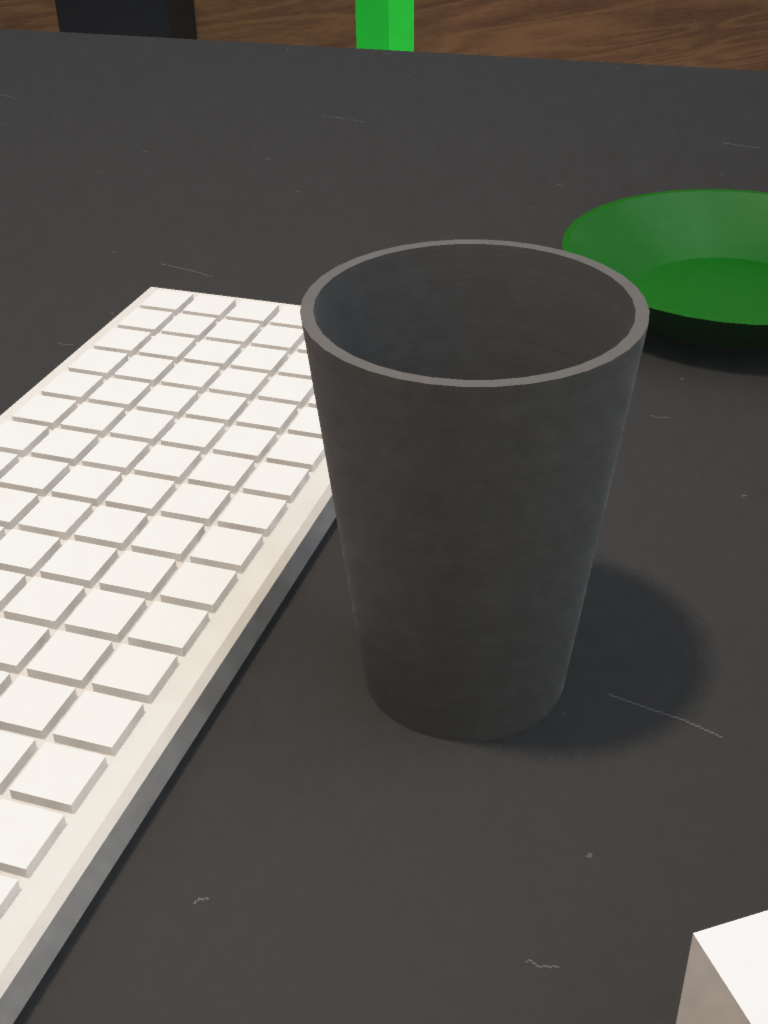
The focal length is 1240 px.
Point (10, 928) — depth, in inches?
10.1
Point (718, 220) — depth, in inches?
22.7
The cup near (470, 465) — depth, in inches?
10.3
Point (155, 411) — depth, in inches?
17.0
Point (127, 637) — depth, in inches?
13.1
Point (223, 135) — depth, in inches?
29.3
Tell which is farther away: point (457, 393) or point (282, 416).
point (282, 416)
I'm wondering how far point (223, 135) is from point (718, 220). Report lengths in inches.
12.4
